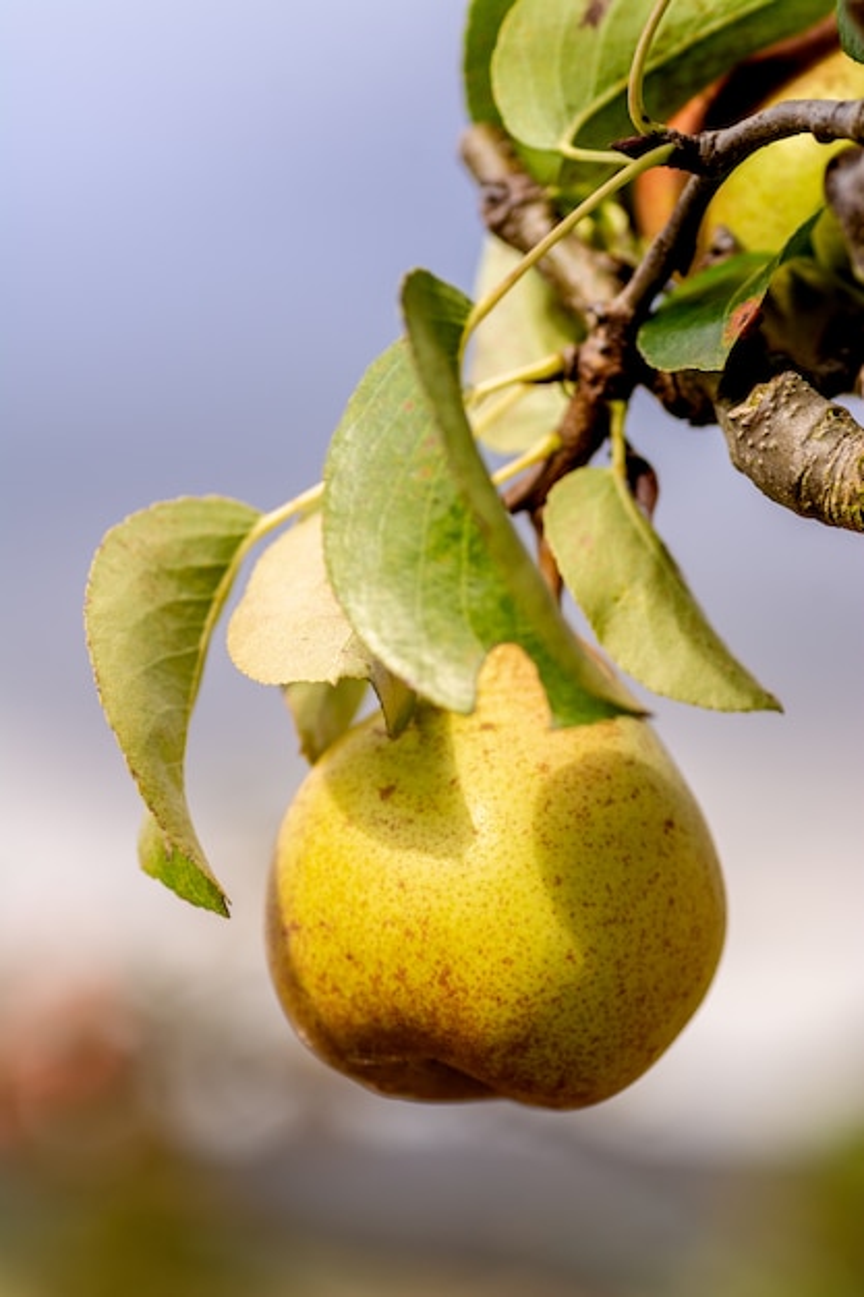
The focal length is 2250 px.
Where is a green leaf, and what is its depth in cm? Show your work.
Position in the image: (440, 533)
Edges: (407, 280), (556, 719)
Size in pixels = sqrt((556 - 407)**2 + (719 - 280)**2) = 464 px
True size ~ 6.1 cm
Depth = focal length * true size / size in pixels = 2250 * 6.1 / 464 = 29.6 cm
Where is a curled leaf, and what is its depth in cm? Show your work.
Position in the image: (164, 661)
Edges: (164, 504), (164, 881)
Size in pixels = 881 - 504 = 377 px
True size ~ 6.1 cm
Depth = focal length * true size / size in pixels = 2250 * 6.1 / 377 = 36.4 cm
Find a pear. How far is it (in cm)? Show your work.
Position in the image: (496, 902)
Edges: (268, 927), (720, 877)
Size in pixels = sqrt((720 - 268)**2 + (927 - 877)**2) = 455 px
True size ~ 7.2 cm
Depth = focal length * true size / size in pixels = 2250 * 7.2 / 455 = 35.6 cm
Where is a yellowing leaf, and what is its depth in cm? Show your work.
Position in the image: (516, 351)
Edges: (512, 249), (521, 450)
Size in pixels = sqrt((521 - 512)**2 + (450 - 249)**2) = 201 px
True size ~ 3.9 cm
Depth = focal length * true size / size in pixels = 2250 * 3.9 / 201 = 43.7 cm
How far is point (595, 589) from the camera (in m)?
0.344
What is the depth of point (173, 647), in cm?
36.9
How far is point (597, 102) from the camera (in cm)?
37.4
